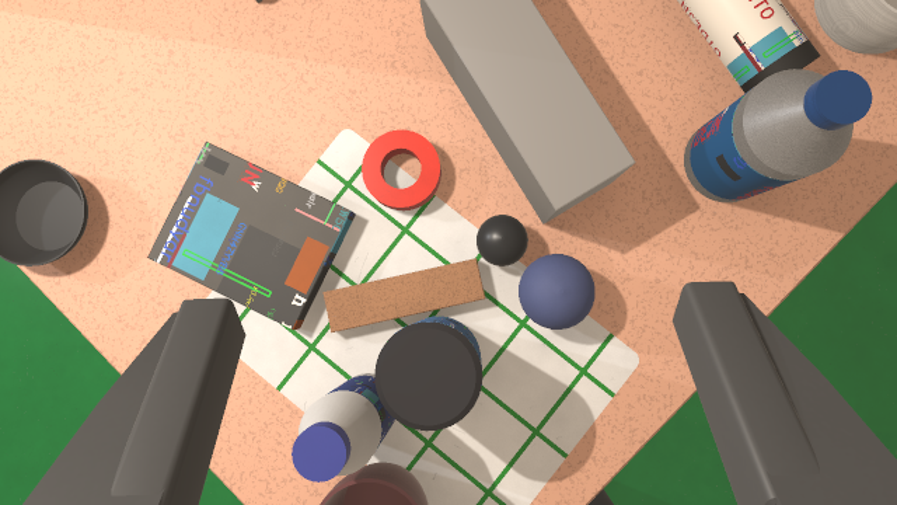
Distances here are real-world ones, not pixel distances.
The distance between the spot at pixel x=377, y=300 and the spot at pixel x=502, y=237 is 10.9cm.
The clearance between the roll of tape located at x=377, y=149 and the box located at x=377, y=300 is 5.0cm.
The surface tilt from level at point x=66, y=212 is 0 degrees.
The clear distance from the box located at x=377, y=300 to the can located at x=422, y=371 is 0.5cm.
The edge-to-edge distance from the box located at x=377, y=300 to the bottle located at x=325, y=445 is 3.7cm.
